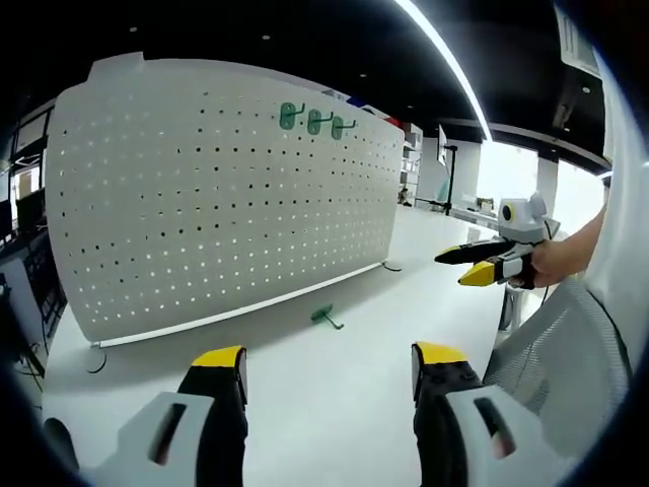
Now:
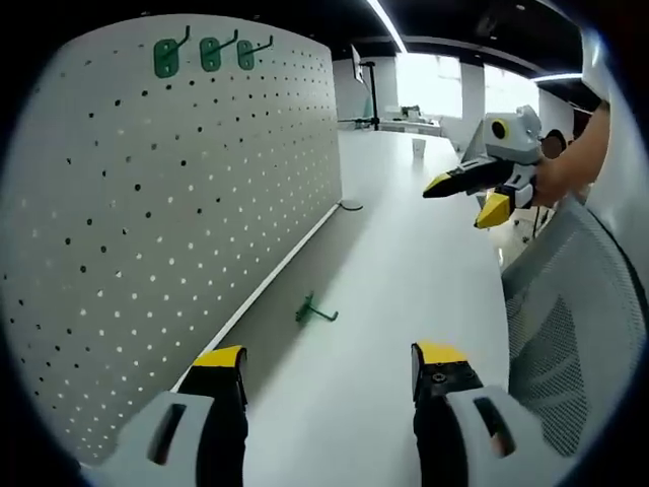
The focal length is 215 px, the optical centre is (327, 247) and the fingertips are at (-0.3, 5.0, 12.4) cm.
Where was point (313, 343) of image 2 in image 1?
[316, 336]
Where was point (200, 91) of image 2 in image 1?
[303, 145]
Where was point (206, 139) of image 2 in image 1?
[297, 177]
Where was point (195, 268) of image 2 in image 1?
[247, 254]
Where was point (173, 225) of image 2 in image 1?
[243, 220]
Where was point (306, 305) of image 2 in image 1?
[323, 312]
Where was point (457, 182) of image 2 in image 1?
[466, 253]
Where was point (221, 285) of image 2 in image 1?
[259, 276]
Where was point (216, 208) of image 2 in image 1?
[281, 223]
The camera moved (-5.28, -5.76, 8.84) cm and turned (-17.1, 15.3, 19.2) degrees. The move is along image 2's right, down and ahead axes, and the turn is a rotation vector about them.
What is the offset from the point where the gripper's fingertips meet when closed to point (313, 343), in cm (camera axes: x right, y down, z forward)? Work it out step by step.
In image 1: (316, 336)
Lens distortion: small
Corrected for the turn = (316, 336) rotated by (17.1, -15.3, -19.2) degrees = (279, 278)
Disparity in y = 278 - 343 = -65 px
Pixels from centre = 278 - 247 = 31 px
Depth = (focal length · move down - pixels from centre · move ahead) / disparity = (215 · (-5.76) - 31 · 8.84) / (-65) = (-1238.4 - 274.04) / (-65) = -1512.44 / (-65) = 23.3 cm
Right of the camera ≈ -1.6 cm
Down from the camera ≈ 11.1 cm
From the fingertips = (right, down, depth) - fingertips = (-1.6, 11.1, 23.3) - (-0.3, 5.0, 12.4) = (-1.3, 6.1, 10.9) cm
Between the fingers? no
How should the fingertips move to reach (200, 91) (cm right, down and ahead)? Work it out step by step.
In image 1: (303, 145)
Lens distortion: too large to triangulate
Depth ≈ 13.7 cm
Right of the camera ≈ -12.1 cm
Down from the camera ≈ -14.9 cm
From the fingertips = (right, down, depth) - fingertips = (-12.1, -14.9, 13.7) - (-0.3, 5.0, 12.4) = (-11.8, -19.9, 1.3) cm
Between the fingers? no
